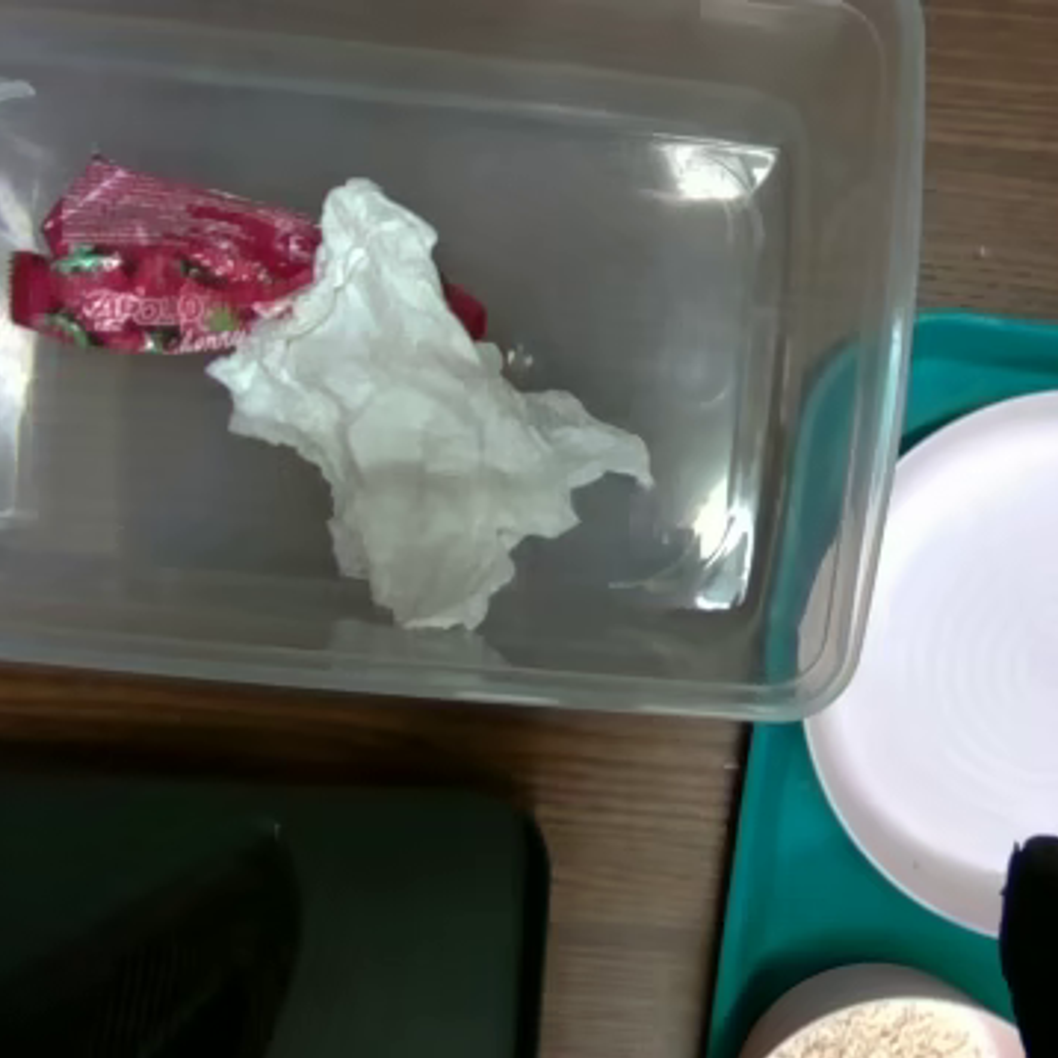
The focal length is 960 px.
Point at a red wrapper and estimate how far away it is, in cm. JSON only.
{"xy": [175, 261], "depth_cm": 27.5}
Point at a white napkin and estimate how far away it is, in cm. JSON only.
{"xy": [453, 456], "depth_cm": 28.4}
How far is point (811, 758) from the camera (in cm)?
33.3
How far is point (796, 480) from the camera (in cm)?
32.4
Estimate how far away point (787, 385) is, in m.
0.325
